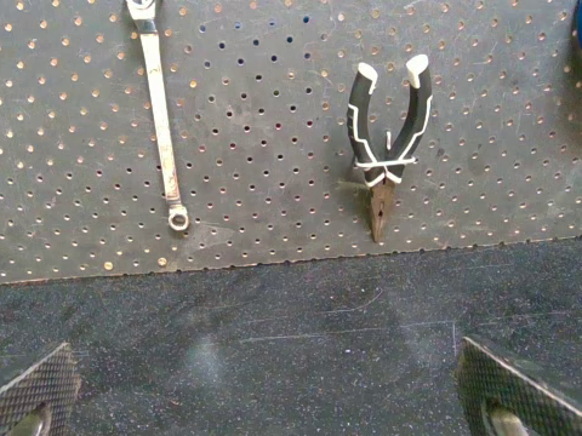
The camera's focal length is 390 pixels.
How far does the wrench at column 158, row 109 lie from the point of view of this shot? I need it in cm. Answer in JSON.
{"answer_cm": 30.4}
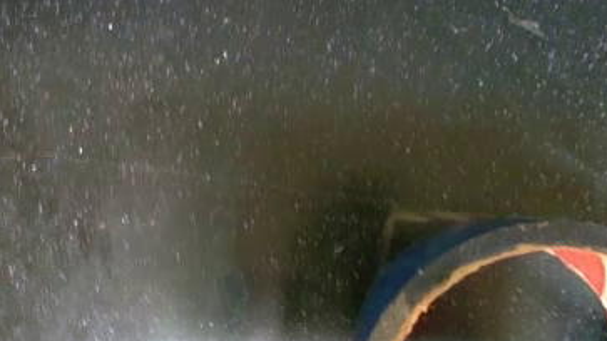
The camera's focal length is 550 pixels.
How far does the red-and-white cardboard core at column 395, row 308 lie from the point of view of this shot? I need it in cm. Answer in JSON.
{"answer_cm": 11.3}
